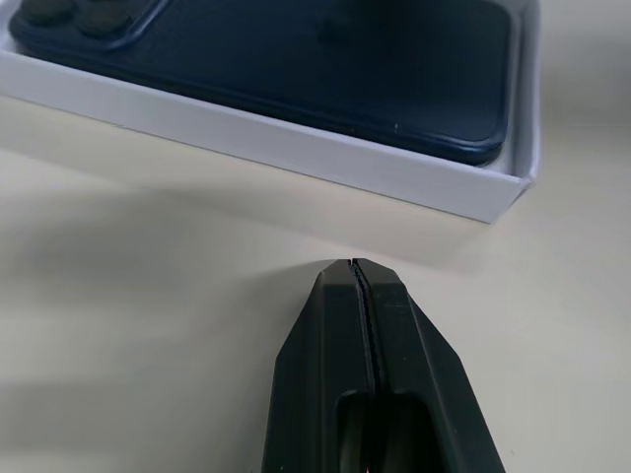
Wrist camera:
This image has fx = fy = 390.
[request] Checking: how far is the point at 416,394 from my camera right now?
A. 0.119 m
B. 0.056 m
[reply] B
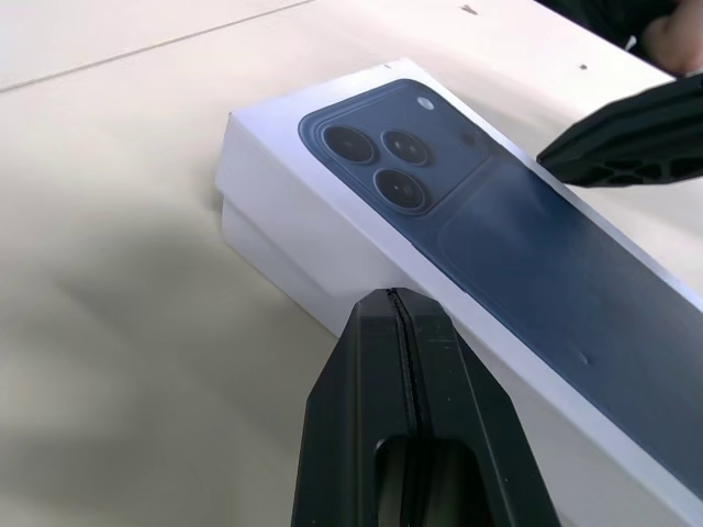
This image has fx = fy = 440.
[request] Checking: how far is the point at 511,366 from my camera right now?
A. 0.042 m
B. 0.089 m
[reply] B
